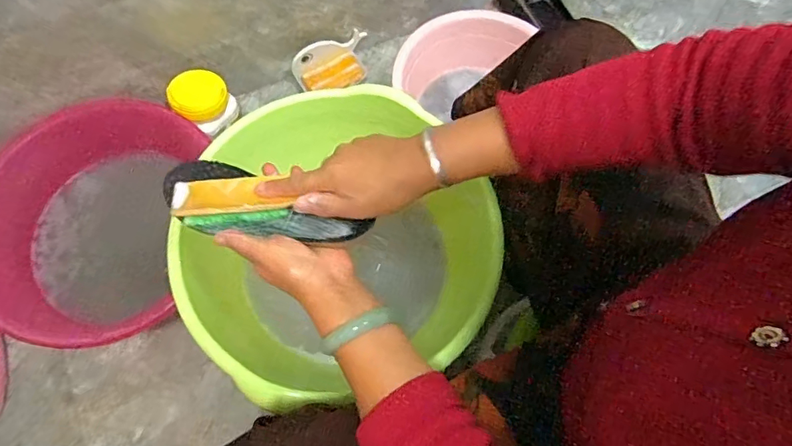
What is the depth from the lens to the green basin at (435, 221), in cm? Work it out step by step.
Edge pixels: (166, 247), (503, 247)
True size across the line of sight ≈ 40.4 cm
Size in the image = 503 − 166 = 337 px
Focal length ≈ 480 px
Depth = focal length × true size / size in the image = 480 × 40.4 / 337 = 57.5 cm
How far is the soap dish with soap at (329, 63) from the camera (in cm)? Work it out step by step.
Edge pixels: (291, 63), (367, 35)
True size across the line of sight ≈ 15.7 cm
Size in the image = √((367 − 291)² + (63 − 35)²) = 81 px
Depth = focal length × true size / size in the image = 480 × 15.7 / 81 = 93.0 cm
